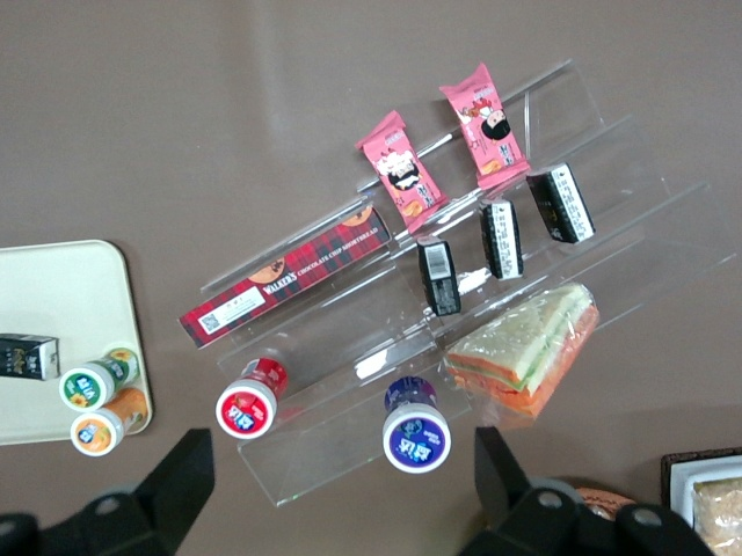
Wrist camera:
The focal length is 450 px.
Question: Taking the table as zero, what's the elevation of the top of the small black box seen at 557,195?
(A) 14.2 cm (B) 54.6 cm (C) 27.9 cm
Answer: A

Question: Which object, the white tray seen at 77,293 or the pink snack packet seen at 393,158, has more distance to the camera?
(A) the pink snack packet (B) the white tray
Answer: B

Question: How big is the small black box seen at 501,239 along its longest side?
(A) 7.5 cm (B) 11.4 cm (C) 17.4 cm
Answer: A

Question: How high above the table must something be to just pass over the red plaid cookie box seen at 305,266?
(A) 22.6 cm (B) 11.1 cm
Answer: B

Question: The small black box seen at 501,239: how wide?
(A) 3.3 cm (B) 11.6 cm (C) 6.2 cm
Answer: A

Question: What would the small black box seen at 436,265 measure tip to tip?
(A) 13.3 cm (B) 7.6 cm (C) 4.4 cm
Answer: B

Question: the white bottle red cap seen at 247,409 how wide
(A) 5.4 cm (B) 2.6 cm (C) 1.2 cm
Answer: A

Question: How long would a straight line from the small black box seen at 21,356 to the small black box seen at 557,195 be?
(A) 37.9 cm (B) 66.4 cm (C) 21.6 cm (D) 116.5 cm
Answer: B

